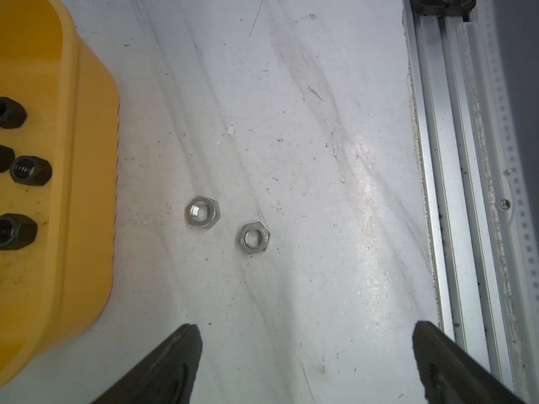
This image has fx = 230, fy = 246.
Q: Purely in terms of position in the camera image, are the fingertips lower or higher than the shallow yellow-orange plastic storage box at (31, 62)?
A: The fingertips are lower in the camera image.
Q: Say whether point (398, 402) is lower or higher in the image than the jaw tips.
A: In the image, point (398, 402) appears lower than the jaw tips.
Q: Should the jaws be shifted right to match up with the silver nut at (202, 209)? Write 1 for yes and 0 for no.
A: 0
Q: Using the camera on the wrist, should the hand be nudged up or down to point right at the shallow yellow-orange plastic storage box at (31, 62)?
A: To face the shallow yellow-orange plastic storage box head-on, the arm should shift in its camera frame up.
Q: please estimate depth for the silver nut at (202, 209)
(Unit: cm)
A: From the viewpoint of this photo, the silver nut at (202, 209) is 19.5 cm away.
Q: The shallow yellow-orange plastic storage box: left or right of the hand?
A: The side of the gripper that the shallow yellow-orange plastic storage box is on is the left.
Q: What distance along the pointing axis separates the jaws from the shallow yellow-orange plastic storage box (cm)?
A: Measured along the approach axis, the fingertips are short of the shallow yellow-orange plastic storage box by 15.2 cm.
